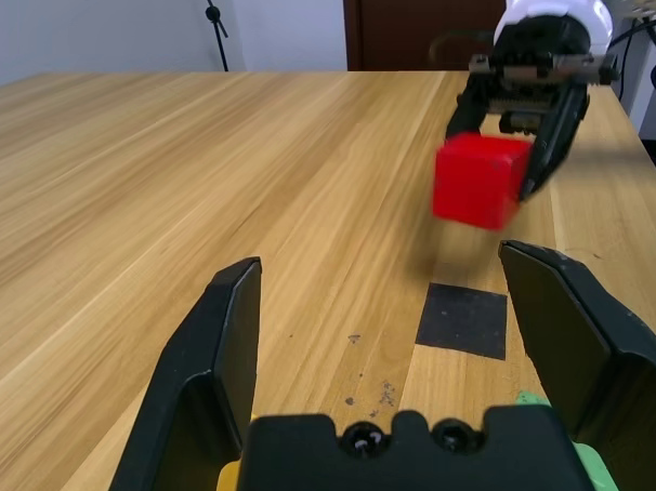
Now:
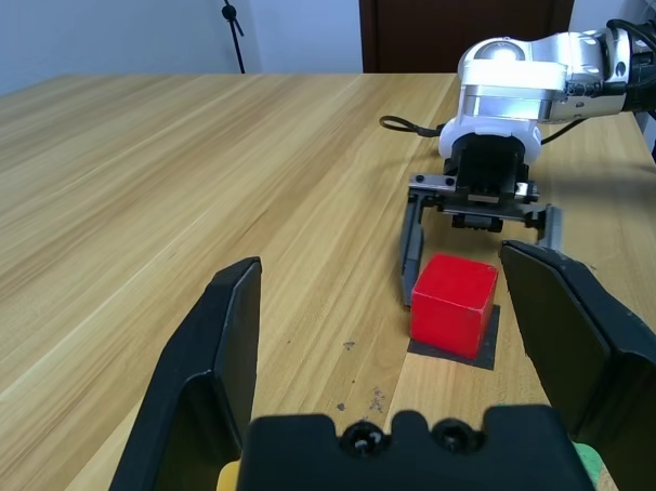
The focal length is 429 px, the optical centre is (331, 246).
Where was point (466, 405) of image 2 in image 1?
[479, 396]
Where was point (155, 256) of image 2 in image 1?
[145, 252]
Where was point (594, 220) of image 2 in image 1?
[594, 210]
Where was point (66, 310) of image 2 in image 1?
[51, 309]
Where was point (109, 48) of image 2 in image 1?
[90, 47]
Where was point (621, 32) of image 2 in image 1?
moved
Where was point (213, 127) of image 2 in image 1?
[201, 123]
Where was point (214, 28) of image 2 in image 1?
[198, 29]
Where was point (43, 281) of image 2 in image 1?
[26, 279]
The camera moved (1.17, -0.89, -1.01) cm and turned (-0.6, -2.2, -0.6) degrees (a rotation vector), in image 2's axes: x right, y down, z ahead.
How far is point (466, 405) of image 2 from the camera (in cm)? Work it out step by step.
In image 1: (479, 396)
Lens distortion: small
With the camera's turn undone = (479, 396) rotated by (0.6, 2.2, 0.6) degrees = (496, 395)
Parallax in x = 496 - 466 = 30 px
Pixels from centre = 496 - 331 = 165 px
Depth = (focal length * move right - pixels from centre * move ahead) / parallax = (429 * 1.17 - 165 * (-1.01)) / 30 = (501.93 - (-166.65)) / 30 = 668.58 / 30 = 22.3 cm
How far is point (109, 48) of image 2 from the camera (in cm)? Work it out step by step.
In image 1: (90, 47)
Lens distortion: small
With the camera's turn undone = (90, 47) rotated by (0.6, 2.2, 0.6) degrees = (112, 43)
Parallax in y = 43 - 48 = -5 px, too small to triangulate
Estimated depth ~ 126.8 cm
